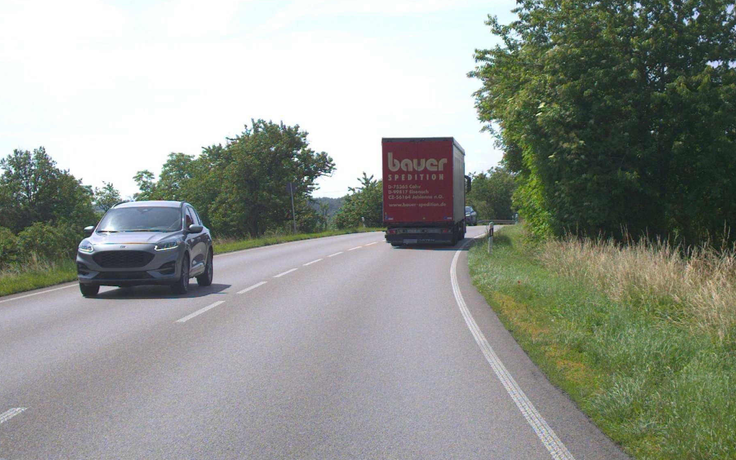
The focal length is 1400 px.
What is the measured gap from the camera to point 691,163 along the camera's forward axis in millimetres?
34422

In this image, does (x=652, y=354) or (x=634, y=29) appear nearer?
(x=652, y=354)

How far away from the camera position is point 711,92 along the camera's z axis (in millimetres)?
31989

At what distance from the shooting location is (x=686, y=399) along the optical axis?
9.83m

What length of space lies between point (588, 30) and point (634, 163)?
11.3ft

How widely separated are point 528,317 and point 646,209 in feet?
58.2

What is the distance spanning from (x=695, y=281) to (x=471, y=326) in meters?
4.00

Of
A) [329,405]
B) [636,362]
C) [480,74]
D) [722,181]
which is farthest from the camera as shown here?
[480,74]

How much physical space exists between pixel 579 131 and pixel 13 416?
25945mm

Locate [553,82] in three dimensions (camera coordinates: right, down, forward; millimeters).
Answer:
(4753, -3758, 35795)

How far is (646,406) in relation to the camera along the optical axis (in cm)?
1010

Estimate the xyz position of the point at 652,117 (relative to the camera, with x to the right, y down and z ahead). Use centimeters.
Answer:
(736, -289, 3621)

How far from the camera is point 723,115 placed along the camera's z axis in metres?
32.6

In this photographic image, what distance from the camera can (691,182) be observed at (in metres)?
34.4

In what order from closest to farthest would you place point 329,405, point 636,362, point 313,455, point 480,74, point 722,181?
point 313,455 < point 329,405 < point 636,362 < point 722,181 < point 480,74

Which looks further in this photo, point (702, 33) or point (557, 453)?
point (702, 33)

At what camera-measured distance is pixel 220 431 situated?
30.7ft

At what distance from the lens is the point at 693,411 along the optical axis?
29.2ft

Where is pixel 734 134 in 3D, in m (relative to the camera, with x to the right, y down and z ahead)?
(8.39, -2.18, 32.08)

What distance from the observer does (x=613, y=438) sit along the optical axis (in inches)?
361

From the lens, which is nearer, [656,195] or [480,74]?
[656,195]

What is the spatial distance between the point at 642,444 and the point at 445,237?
40.2 metres

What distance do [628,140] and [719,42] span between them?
336 centimetres
